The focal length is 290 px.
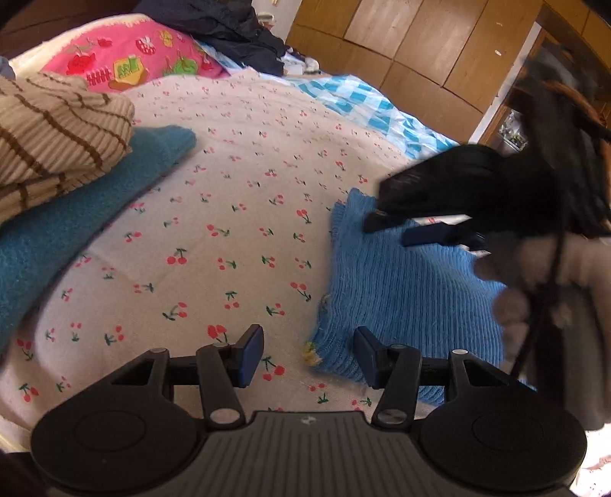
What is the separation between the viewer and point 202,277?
0.182m

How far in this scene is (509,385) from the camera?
0.063 metres

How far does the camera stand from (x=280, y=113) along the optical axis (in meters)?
0.447

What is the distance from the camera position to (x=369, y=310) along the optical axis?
186 millimetres

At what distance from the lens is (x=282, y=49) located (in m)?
0.751

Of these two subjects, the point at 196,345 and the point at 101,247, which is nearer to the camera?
the point at 196,345

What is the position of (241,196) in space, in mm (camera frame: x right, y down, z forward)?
(-61, -64, 252)

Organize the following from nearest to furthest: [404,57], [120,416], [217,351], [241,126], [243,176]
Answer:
[120,416], [217,351], [243,176], [241,126], [404,57]

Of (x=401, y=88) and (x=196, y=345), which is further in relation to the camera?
(x=401, y=88)

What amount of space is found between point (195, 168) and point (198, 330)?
18.1 cm

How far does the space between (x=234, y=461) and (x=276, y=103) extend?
546mm

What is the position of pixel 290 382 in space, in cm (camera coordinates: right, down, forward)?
(-1.0, 6.9, 15.8)

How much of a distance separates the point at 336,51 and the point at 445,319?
7.563 ft

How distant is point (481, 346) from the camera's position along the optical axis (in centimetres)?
17.3

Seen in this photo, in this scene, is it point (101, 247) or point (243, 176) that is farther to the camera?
point (243, 176)

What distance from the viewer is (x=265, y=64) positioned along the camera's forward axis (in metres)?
0.615

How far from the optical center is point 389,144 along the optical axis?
22.54 inches

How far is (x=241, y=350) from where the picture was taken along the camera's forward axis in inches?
4.07

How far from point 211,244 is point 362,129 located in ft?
1.599

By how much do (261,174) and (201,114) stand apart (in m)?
0.170

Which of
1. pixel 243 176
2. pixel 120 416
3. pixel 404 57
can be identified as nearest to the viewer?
pixel 120 416

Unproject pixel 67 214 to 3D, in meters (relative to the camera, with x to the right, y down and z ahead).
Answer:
(-0.160, -0.034, 0.136)

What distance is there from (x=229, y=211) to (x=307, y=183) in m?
0.114
